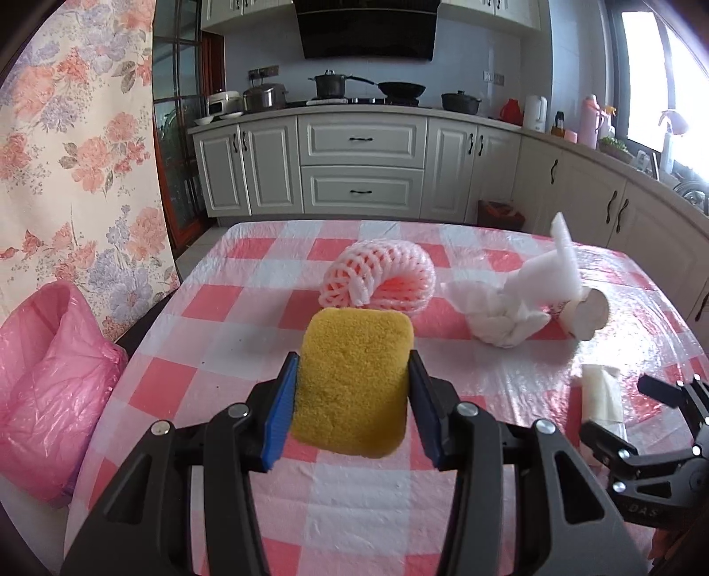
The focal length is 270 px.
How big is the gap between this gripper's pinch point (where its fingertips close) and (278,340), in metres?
0.112

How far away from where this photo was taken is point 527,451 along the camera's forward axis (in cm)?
6.0

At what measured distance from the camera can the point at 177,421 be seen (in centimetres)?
15.6

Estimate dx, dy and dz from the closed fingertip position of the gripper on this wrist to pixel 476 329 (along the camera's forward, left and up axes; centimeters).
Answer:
(7.8, -10.2, 0.4)

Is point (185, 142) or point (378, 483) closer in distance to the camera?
point (378, 483)

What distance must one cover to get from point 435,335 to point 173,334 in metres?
0.247

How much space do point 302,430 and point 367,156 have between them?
5.158 ft

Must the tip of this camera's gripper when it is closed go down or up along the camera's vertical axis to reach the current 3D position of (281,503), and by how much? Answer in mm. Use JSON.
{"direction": "down", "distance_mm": 89}

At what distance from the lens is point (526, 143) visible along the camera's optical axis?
115.8 cm

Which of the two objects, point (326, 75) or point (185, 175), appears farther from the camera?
point (185, 175)

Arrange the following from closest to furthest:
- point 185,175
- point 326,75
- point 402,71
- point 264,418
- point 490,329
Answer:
point 264,418, point 490,329, point 326,75, point 402,71, point 185,175

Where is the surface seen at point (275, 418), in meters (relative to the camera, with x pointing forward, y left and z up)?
(0.080, 0.025, -0.041)

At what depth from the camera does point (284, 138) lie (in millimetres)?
1394

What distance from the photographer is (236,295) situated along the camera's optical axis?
0.271 meters

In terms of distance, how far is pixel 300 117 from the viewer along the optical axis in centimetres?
131.2

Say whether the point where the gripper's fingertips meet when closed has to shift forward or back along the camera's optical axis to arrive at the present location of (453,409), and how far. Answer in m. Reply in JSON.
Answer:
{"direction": "back", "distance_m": 0.052}

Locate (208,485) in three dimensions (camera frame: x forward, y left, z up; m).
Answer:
(0.046, 0.034, -0.046)

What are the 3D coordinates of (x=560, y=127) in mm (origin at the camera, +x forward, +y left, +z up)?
(1019, -1201, 954)

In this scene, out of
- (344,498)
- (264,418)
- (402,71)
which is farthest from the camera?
(402,71)

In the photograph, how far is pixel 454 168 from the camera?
1.396 m

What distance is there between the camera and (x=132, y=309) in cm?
44.1

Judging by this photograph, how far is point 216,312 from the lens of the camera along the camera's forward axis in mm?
250

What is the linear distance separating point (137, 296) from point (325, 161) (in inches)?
51.55

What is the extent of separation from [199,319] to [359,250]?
6.88 inches

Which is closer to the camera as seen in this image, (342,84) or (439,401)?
(439,401)

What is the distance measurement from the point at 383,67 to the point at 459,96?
0.659 m

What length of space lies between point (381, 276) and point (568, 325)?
0.592ft
